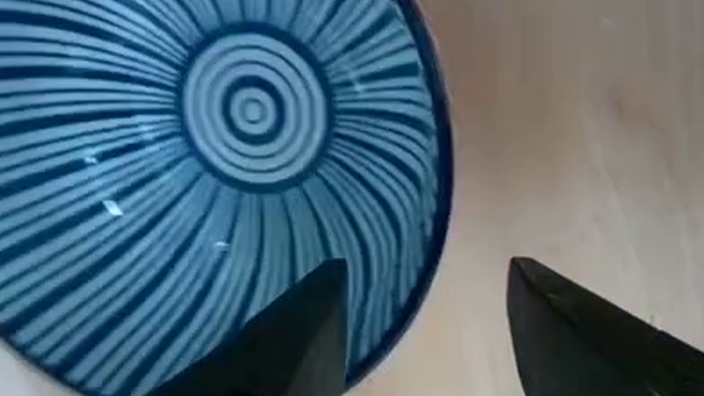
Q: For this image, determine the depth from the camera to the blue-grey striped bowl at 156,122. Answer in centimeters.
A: 16.3
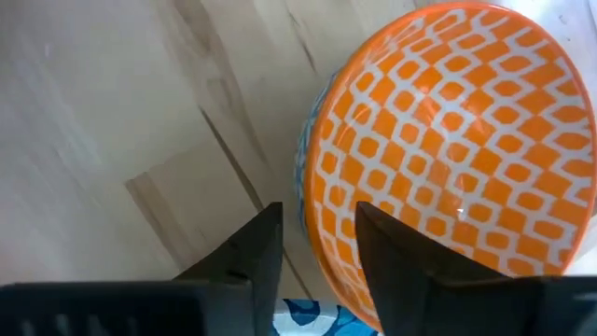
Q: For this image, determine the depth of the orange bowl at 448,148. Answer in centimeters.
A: 15.2
